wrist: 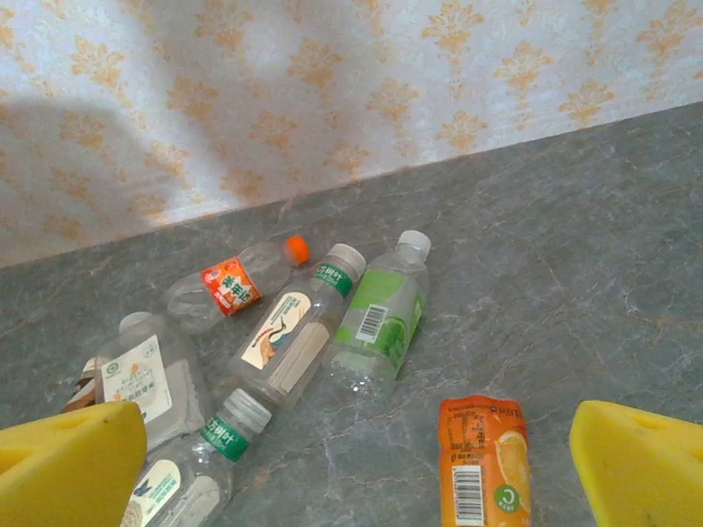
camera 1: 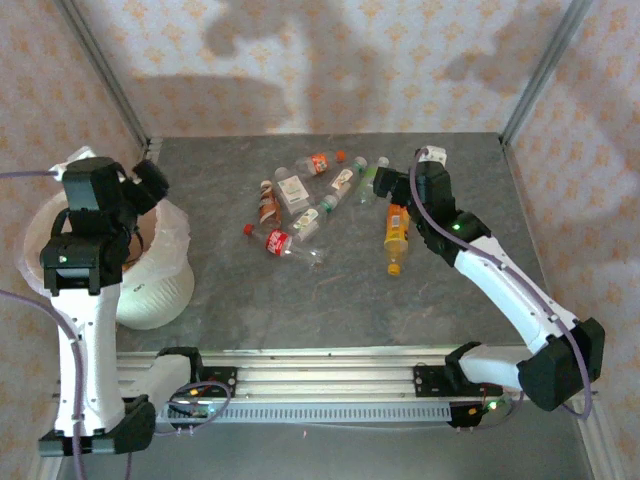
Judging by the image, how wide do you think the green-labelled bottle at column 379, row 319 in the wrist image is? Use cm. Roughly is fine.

6 cm

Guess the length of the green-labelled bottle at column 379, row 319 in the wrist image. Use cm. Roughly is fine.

16 cm

